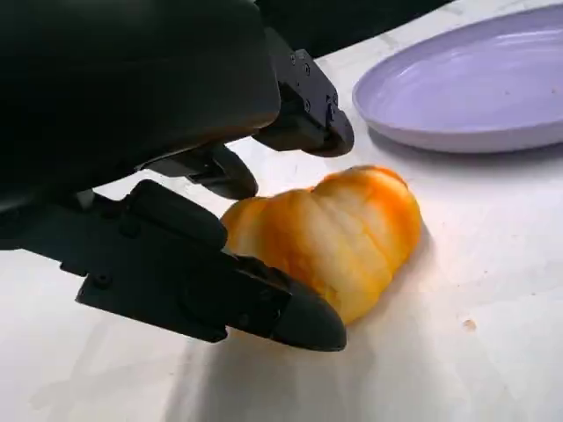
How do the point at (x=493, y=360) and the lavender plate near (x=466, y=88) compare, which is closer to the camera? point at (x=493, y=360)
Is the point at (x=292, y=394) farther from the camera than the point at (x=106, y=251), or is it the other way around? point at (x=292, y=394)
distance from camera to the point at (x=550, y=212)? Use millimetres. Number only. 155
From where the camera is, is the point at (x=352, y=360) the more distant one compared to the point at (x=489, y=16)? No.
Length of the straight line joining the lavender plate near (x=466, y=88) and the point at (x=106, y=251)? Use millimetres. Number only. 277
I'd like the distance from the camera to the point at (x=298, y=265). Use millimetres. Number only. 127
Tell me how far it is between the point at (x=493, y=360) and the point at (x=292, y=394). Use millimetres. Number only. 73
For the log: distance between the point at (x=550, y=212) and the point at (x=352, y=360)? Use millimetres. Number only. 112
